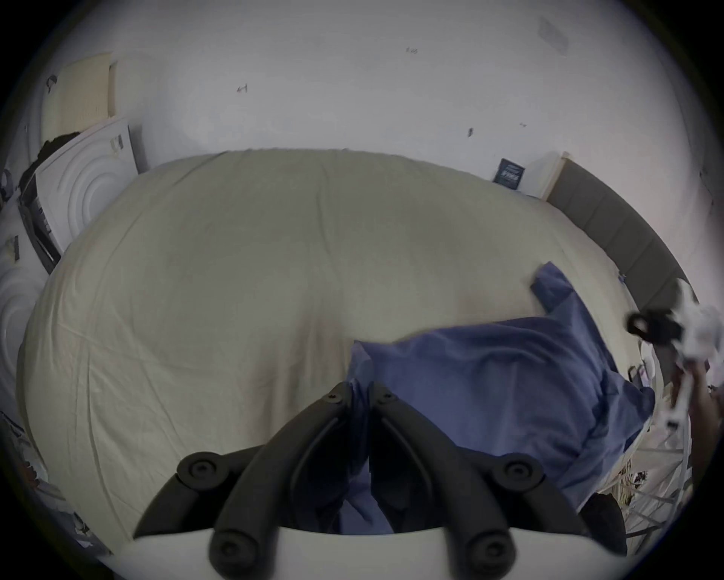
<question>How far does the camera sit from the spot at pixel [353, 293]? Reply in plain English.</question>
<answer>Roughly 0.248m from the viewpoint.</answer>
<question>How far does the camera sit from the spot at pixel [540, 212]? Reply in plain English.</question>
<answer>Roughly 0.647m from the viewpoint.</answer>
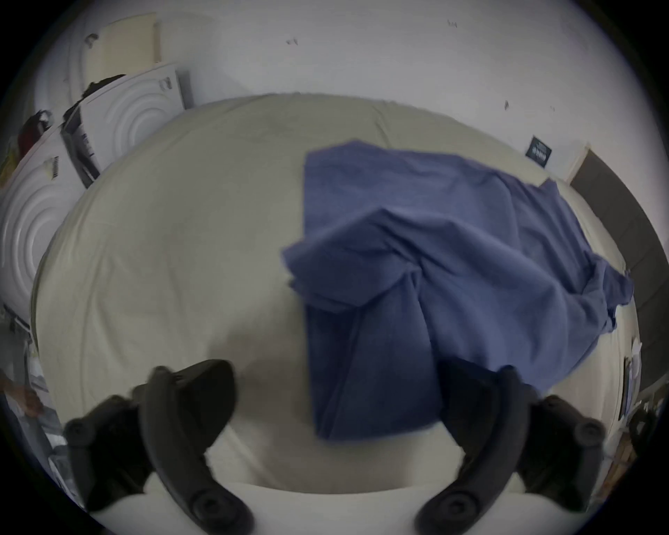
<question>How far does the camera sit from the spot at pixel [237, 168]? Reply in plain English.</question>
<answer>Roughly 0.158m from the viewpoint.</answer>
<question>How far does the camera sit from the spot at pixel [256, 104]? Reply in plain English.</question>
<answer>Roughly 0.282m from the viewpoint.</answer>
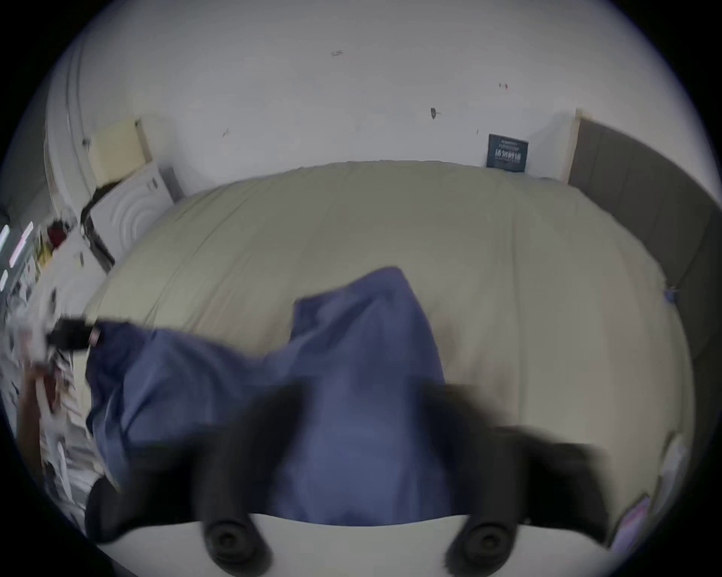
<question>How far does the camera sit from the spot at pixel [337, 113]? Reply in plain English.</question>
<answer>Roughly 0.645m from the viewpoint.</answer>
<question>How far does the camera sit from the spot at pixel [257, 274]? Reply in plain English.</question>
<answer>Roughly 0.307m from the viewpoint.</answer>
